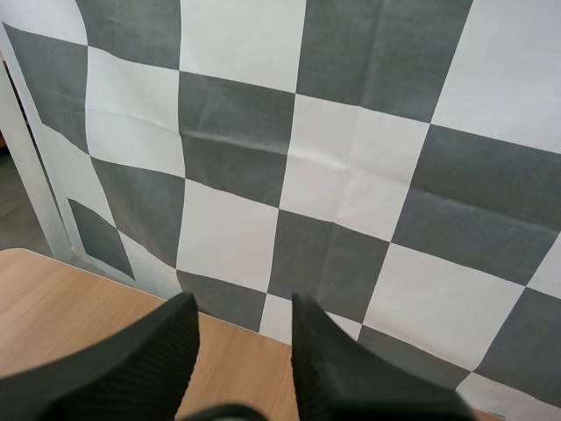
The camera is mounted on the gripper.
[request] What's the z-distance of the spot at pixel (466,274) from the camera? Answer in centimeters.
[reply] Maybe 41.1 centimeters.
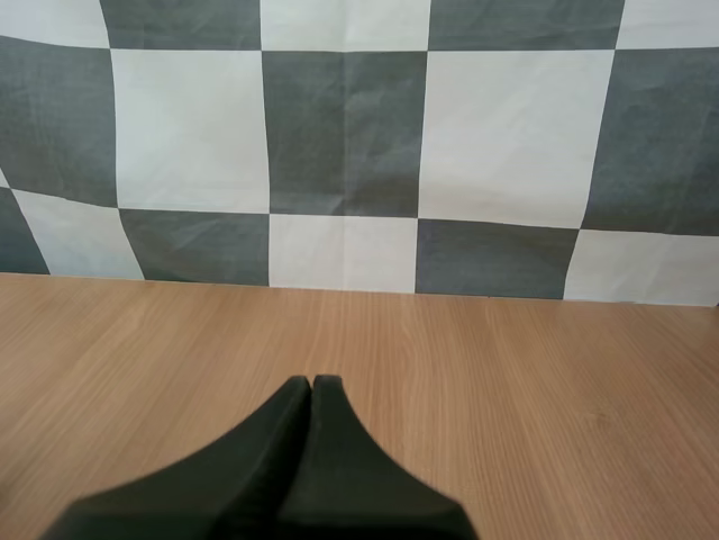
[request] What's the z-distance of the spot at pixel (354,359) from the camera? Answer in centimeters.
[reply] Maybe 37.0 centimeters.
